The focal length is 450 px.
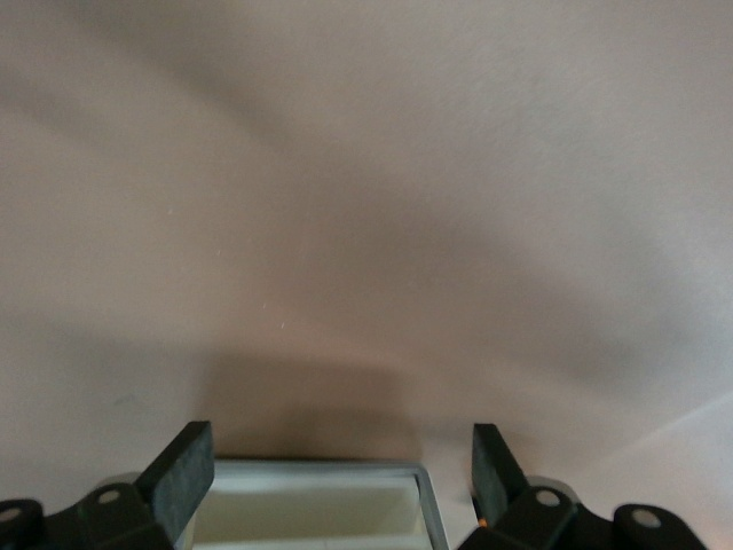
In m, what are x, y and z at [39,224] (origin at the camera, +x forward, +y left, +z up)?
(0.281, 0.211, 0.036)

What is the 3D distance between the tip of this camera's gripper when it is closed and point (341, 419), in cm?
31.5

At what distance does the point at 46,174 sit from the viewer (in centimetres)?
26.1

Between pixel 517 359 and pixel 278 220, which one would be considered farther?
pixel 517 359

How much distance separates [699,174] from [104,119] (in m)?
0.39

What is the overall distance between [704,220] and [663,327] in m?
0.13

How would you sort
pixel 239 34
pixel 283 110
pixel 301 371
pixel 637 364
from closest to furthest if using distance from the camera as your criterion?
1. pixel 239 34
2. pixel 283 110
3. pixel 301 371
4. pixel 637 364

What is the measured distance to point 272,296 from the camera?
0.34 meters

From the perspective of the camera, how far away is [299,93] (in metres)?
0.25

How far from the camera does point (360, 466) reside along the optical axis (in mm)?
519

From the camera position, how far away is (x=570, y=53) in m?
0.25

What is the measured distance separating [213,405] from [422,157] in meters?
0.30

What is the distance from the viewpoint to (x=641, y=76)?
0.27 meters

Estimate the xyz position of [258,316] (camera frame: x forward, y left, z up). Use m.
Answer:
(0.356, 0.090, -0.030)

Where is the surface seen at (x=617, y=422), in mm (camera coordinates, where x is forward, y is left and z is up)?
(545, -307, -176)

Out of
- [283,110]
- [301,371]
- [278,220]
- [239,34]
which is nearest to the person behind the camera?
[239,34]

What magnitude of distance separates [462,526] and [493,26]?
712mm

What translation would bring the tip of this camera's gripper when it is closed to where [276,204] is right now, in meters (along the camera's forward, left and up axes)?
(0.129, 0.051, 0.112)

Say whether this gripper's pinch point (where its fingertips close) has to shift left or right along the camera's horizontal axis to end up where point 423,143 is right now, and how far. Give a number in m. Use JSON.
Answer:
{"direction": "right", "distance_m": 0.044}

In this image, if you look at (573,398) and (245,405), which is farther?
(573,398)

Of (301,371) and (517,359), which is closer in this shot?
(301,371)

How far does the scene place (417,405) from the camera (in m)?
0.47

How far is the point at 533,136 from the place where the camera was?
0.931 ft

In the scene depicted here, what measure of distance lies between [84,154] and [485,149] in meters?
0.24

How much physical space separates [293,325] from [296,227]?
0.10 m

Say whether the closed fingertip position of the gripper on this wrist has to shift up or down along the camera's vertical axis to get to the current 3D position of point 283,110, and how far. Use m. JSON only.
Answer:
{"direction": "up", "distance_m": 0.159}

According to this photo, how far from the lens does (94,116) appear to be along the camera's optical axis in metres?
0.24
